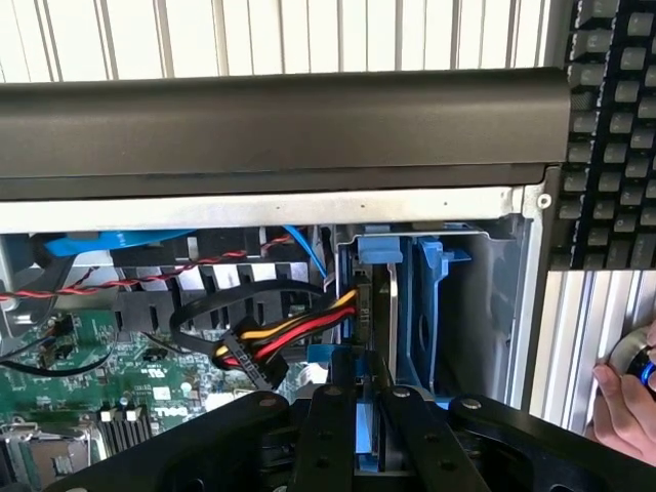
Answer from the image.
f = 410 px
Input: Is the disk at (381, 308) set back farther from the camera than point (107, 304)? Reply YES or NO.
Output: NO.
Input: Which has more distance from the camera: point (161, 333) or point (392, 273)?
Output: That would be point (161, 333).
Input: Between point (115, 242) and point (330, 240), which is further from where the shot was taken?
Output: It's point (330, 240).
Input: Which one's nearer, point (346, 457) or point (447, 387)?
Output: That would be point (346, 457).
Input: What is the distance between point (107, 304) and the disk at (381, 308), measured point to point? Roughly is fine.
Output: approx 25 cm
